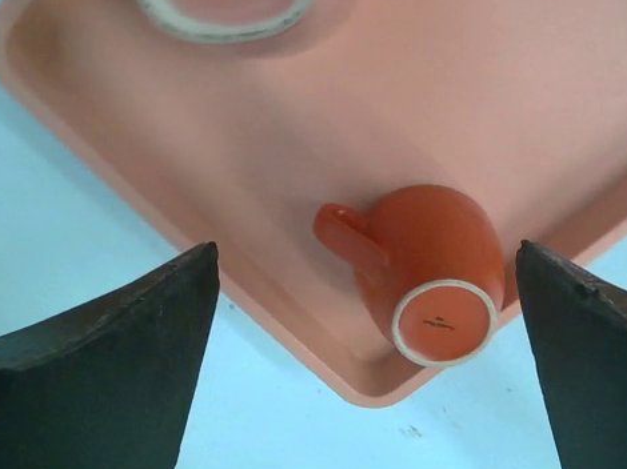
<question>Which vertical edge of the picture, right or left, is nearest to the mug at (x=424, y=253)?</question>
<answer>Right</answer>
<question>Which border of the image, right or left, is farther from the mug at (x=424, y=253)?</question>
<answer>Left</answer>
